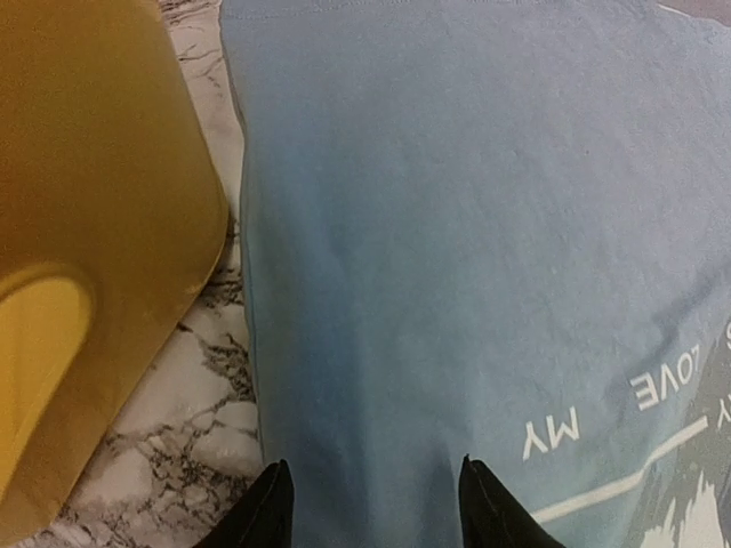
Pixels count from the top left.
Query: In three-dimensional space, how far apart are pixel (221, 354) and pixel (332, 306)?
a. 15.2 cm
b. 8.0 cm
c. 2.3 cm
d. 4.3 cm
Result: d
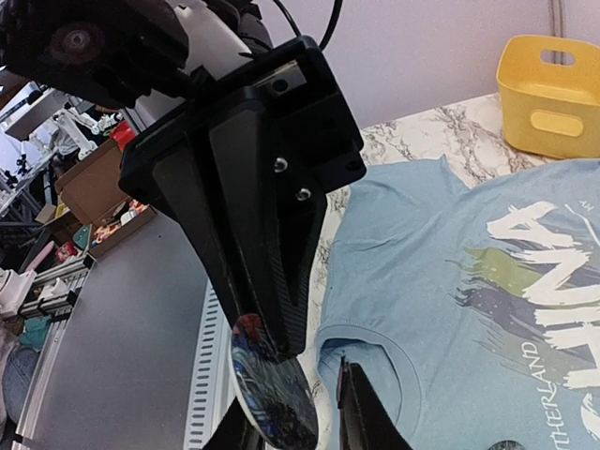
Query: In three-dimensional space, how far apart are pixel (78, 349) and pixel (148, 131)?
a. 56.5 cm
b. 107.6 cm
Result: a
